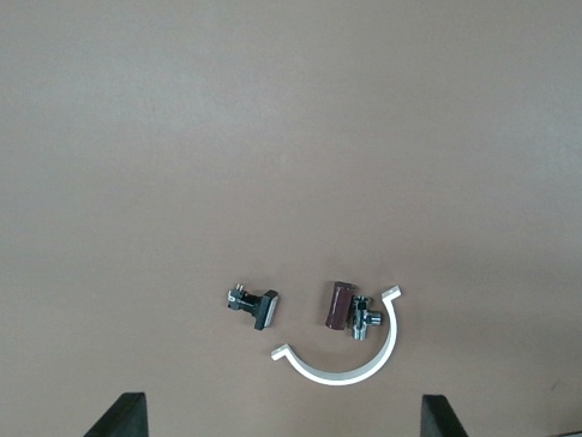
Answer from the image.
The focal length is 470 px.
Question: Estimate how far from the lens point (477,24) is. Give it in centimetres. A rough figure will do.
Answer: It's roughly 58 centimetres from the lens.

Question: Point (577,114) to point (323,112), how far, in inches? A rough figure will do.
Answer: Somewhere around 13 inches.

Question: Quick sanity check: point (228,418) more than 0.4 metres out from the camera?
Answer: yes

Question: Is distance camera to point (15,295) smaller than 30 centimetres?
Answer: no

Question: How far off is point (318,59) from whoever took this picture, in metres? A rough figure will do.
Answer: It's 0.60 metres away.

